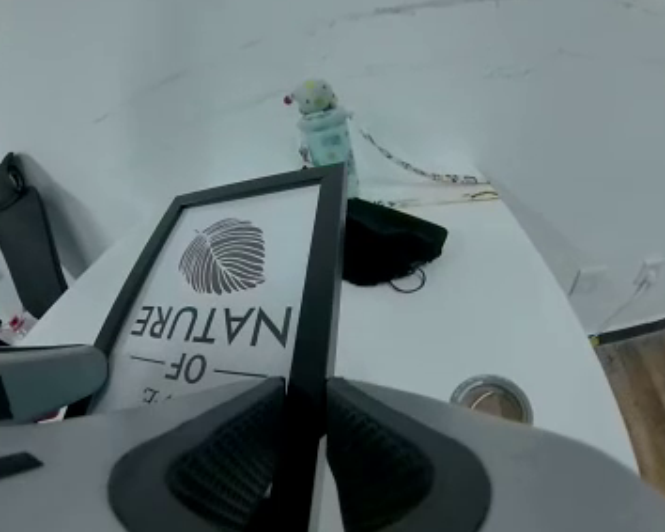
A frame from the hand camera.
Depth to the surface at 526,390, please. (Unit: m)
Its depth is about 0.218 m.
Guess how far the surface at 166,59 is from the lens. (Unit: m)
The camera is 0.454 m from the surface at 166,59.
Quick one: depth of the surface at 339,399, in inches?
It's roughly 4.0 in from the lens.
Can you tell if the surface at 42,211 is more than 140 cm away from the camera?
No
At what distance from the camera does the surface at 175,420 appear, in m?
Approximately 0.070 m.
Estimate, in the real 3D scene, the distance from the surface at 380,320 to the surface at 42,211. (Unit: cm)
That's roughly 112.2 cm.
